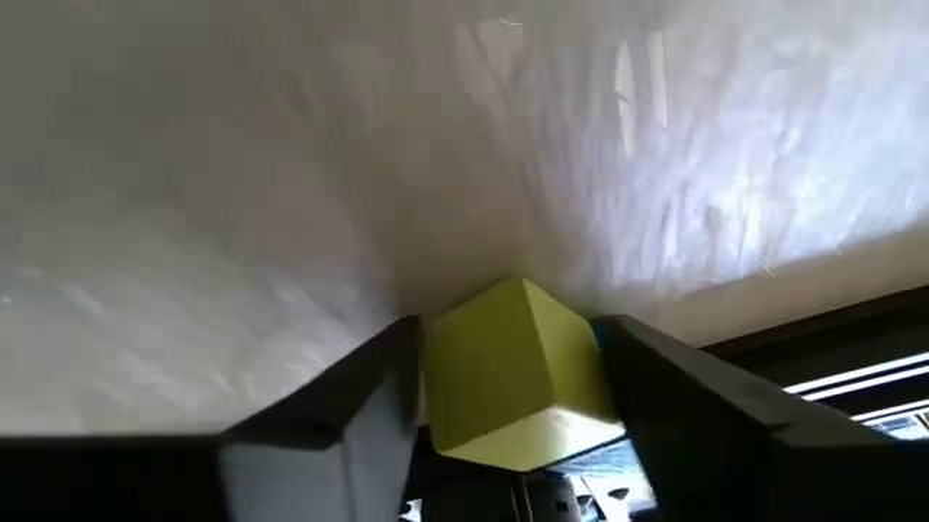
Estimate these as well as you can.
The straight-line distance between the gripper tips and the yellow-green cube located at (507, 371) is 19 millimeters.
